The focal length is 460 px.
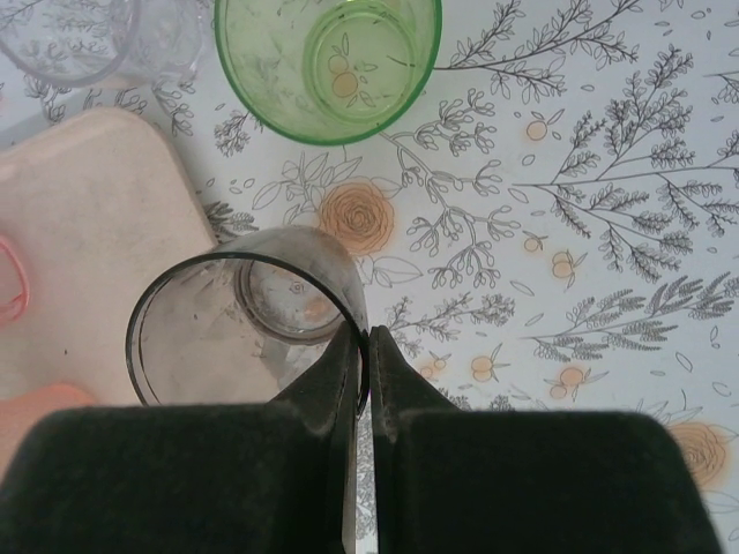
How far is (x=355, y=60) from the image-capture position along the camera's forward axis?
21.6cm

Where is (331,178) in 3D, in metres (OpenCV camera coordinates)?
(-0.020, -0.049, 0.232)

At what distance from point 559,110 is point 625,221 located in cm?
6.2

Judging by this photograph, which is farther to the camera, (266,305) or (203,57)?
(203,57)

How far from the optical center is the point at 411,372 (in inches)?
3.96

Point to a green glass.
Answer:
(329,64)

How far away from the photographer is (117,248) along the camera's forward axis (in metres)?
0.254

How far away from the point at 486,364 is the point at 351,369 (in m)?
0.154

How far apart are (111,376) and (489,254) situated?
236mm

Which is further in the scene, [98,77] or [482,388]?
[482,388]

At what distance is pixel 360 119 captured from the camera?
0.219 m

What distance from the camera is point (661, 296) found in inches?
8.88

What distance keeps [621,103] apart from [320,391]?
0.650ft

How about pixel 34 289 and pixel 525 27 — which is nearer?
pixel 525 27

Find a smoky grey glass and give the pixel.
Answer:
(237, 335)

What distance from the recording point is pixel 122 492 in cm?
3.1

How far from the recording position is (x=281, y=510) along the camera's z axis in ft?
0.141

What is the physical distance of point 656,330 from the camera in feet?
0.755

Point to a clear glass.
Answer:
(69, 40)

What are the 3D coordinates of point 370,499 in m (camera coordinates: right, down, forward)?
(-0.001, 0.139, 0.279)
